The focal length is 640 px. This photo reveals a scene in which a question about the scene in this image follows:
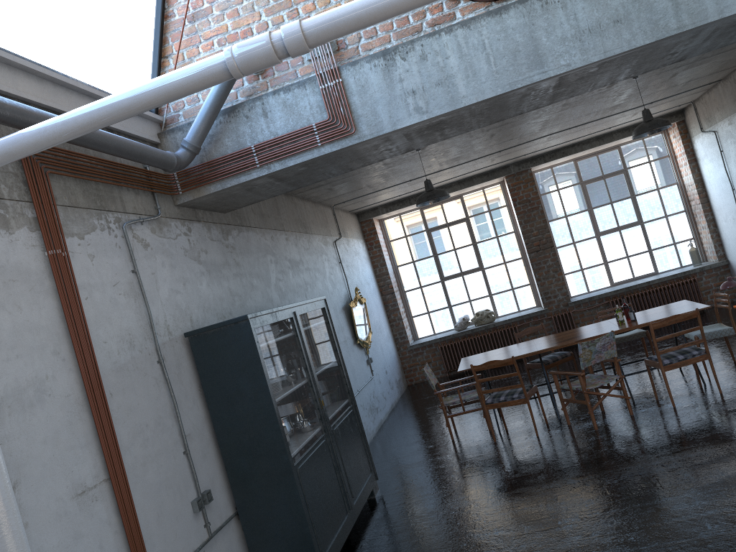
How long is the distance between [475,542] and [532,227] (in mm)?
8979

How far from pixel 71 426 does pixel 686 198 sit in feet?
42.3

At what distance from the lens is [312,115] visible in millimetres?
5427

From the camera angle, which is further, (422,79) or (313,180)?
(313,180)

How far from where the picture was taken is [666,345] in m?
10.4

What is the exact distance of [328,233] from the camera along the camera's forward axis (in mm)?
10853

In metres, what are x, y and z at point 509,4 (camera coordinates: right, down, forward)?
(1.13, -2.16, 5.08)

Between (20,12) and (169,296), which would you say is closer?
(20,12)

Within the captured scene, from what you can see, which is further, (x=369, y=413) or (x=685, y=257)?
(x=685, y=257)

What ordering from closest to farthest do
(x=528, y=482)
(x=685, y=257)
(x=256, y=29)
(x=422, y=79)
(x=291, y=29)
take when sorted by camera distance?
(x=291, y=29)
(x=422, y=79)
(x=256, y=29)
(x=528, y=482)
(x=685, y=257)

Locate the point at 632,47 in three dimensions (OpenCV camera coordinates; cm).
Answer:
(204, -177, 491)

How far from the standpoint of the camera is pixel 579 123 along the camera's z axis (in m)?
10.6

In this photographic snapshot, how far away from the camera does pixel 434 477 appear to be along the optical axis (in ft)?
23.3

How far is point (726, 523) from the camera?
4335 millimetres

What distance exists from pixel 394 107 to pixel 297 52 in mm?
3214

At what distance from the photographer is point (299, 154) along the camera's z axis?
17.9 ft

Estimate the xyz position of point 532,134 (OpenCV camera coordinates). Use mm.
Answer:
(2665, -2291, 10341)

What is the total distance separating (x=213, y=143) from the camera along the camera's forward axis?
5.61m

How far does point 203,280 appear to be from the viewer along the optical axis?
5.84 m

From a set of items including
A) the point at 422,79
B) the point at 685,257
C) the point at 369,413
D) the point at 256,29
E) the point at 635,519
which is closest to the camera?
the point at 635,519

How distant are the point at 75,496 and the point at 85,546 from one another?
28 centimetres

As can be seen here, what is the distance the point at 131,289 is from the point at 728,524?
4479 millimetres

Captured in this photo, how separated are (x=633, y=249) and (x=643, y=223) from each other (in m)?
0.56
